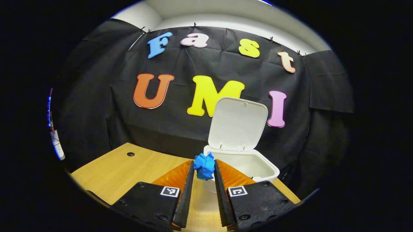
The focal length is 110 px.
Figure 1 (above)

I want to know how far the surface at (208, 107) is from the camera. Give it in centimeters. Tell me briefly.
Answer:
Roughly 64 cm.
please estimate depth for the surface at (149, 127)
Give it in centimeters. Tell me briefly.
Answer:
61 cm from the camera.
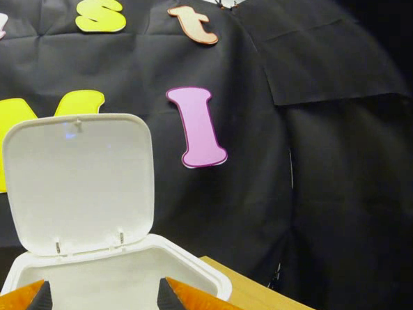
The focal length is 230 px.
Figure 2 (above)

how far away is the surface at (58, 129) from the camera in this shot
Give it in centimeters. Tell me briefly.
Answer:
Somewhere near 21 cm.
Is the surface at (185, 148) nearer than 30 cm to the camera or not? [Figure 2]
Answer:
No.
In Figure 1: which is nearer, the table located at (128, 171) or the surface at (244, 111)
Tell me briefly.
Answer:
I'd say the surface at (244, 111).
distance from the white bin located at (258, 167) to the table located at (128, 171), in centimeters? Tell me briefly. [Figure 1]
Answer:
Straight line: 57 cm.
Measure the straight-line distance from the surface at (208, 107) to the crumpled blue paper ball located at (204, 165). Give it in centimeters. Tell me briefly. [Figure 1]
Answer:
Around 54 cm.
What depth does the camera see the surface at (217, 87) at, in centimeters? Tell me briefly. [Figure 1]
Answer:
Roughly 64 cm from the viewpoint.
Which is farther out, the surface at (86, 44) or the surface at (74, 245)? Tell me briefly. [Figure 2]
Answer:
Farther: the surface at (86, 44)
